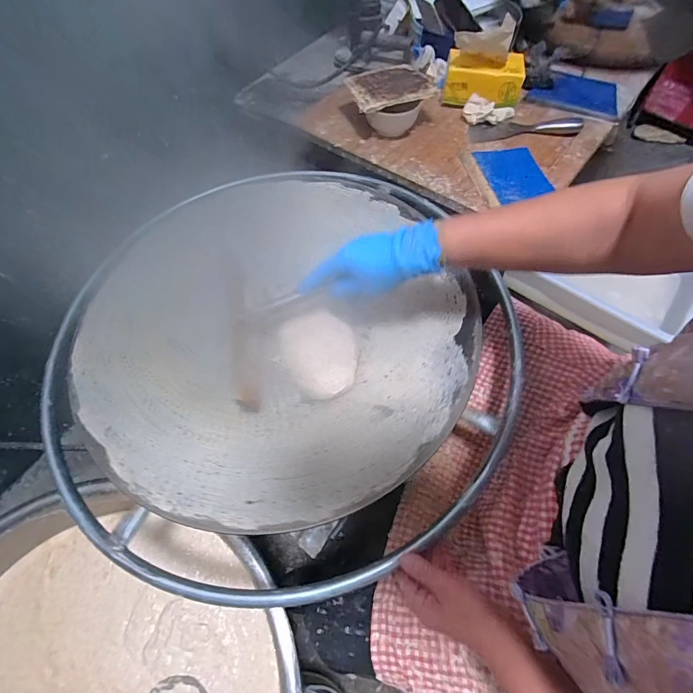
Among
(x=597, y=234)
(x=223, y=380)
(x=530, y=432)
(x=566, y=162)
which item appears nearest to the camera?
(x=597, y=234)

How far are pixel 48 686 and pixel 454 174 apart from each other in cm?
105.0

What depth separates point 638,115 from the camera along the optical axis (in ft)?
5.38

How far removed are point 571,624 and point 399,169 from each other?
707mm

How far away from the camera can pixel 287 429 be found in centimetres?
43.9

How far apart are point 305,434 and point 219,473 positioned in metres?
0.11

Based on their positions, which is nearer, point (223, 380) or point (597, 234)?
point (597, 234)

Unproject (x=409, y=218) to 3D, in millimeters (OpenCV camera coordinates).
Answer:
(107, -217, 605)

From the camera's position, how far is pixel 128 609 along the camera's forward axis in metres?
0.56

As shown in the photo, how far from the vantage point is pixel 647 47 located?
2.651 feet

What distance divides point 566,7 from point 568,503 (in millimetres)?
1060

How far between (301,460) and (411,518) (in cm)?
18.9

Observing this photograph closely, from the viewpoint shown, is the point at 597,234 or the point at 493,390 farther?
the point at 493,390

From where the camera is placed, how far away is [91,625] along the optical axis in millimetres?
544

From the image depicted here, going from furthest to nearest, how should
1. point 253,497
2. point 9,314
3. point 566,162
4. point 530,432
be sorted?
1. point 9,314
2. point 566,162
3. point 530,432
4. point 253,497

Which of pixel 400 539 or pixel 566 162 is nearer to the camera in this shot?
pixel 400 539

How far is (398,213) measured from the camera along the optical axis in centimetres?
61.4

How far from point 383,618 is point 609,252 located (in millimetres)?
465

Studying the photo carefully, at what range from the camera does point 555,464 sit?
15.81 inches

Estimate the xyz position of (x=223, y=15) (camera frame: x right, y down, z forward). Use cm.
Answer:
(-31.7, -85.3, 91.5)

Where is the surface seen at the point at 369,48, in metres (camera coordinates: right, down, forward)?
(0.057, -0.741, 0.885)

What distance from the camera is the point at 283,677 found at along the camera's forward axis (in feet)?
1.51

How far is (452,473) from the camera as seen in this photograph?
53.9 centimetres
